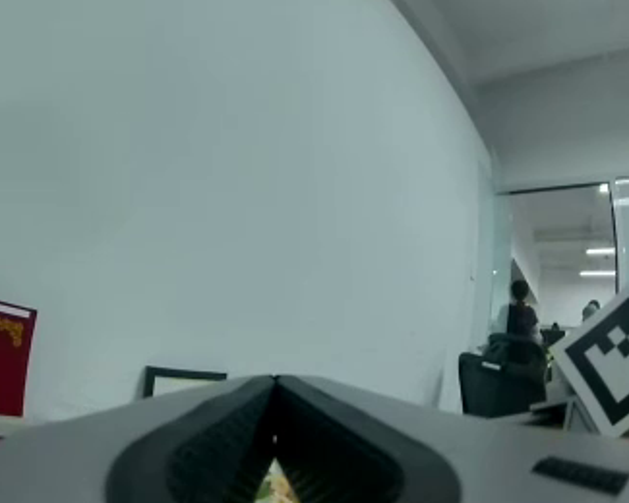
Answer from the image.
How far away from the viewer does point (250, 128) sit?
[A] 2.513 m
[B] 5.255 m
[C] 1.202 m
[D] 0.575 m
D
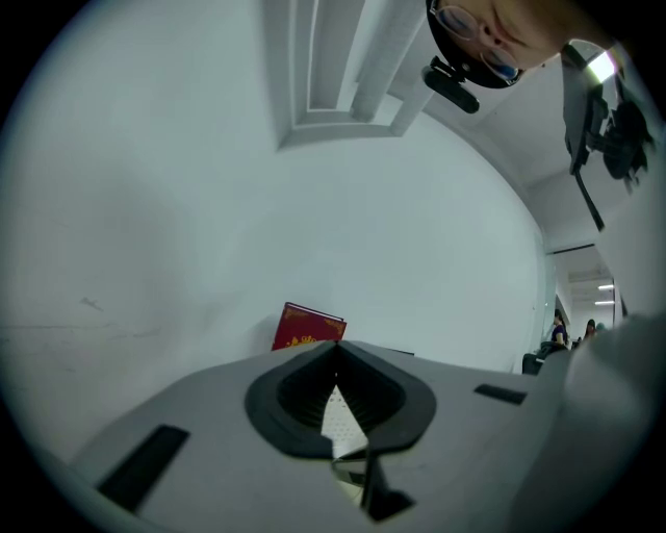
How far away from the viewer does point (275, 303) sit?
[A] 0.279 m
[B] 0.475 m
B
